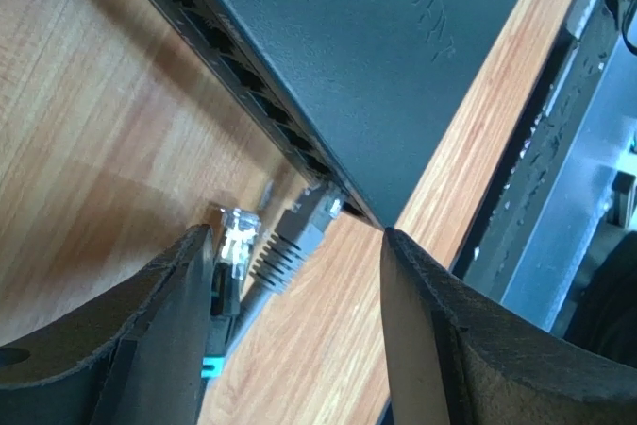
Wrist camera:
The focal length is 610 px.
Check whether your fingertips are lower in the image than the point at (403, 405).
No.
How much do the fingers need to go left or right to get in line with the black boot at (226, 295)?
Left: 1.8 cm.
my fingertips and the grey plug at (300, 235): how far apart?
2.1 cm.
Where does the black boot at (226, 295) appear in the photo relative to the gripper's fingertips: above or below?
Below.
